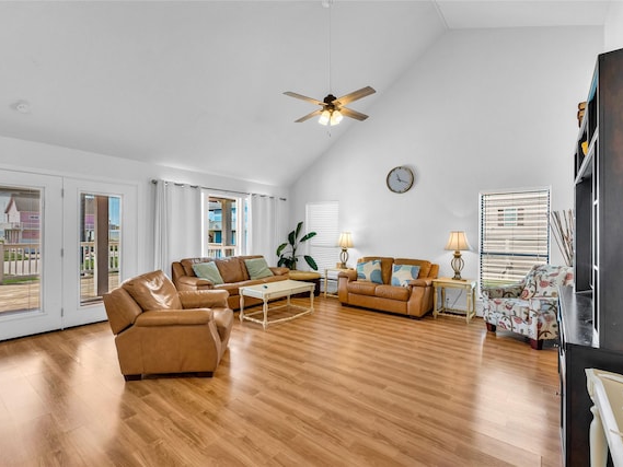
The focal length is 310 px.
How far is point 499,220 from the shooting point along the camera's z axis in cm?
500

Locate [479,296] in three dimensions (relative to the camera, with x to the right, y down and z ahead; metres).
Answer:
(2.67, 1.02, 5.09)

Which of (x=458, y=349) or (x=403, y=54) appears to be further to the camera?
(x=403, y=54)

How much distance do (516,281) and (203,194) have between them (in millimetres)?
5536

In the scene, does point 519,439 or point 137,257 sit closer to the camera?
point 519,439

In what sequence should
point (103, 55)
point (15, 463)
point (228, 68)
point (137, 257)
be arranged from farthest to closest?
point (137, 257), point (228, 68), point (103, 55), point (15, 463)

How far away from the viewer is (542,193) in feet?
15.3

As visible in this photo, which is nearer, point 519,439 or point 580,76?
point 519,439

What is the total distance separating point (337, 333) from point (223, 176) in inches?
153

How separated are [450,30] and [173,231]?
579cm

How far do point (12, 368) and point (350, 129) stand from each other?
20.5ft

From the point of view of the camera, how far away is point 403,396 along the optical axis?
2587 mm

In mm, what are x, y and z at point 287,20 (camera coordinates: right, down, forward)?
(-298, -2592, 3807)

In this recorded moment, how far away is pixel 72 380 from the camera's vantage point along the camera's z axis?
2794mm

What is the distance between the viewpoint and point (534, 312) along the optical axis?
378 cm

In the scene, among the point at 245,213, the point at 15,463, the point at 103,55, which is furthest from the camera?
the point at 245,213

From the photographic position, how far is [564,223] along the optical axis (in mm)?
4457

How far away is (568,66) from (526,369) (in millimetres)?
4153

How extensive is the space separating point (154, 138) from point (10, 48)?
1.88m

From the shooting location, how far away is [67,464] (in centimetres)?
179

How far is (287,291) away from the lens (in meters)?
4.62

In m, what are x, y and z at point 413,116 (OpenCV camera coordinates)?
(1.85, -2.14, 5.78)

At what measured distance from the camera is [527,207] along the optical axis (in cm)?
477
